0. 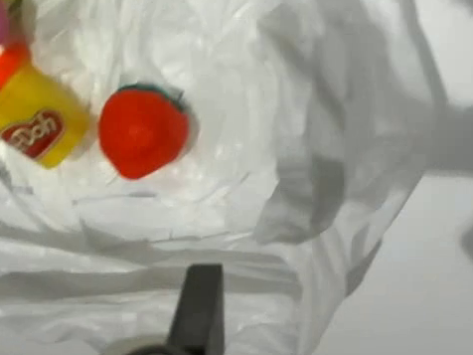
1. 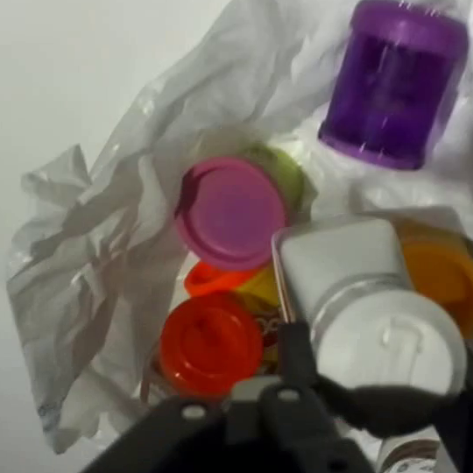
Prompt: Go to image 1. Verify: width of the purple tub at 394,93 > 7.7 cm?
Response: no

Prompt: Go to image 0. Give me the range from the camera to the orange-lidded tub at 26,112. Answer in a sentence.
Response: Its depth is about 37.1 cm.

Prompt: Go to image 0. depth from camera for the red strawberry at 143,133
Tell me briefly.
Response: Close to 37.1 cm.

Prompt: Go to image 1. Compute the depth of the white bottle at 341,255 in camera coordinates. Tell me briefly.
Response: Roughly 17.5 cm from the viewpoint.

